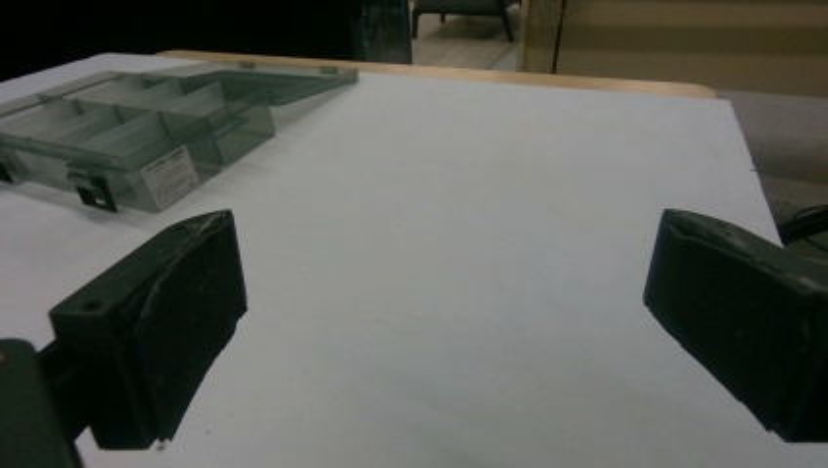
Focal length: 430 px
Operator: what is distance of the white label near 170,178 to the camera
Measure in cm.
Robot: 27.5
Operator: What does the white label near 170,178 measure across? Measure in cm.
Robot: 3.2
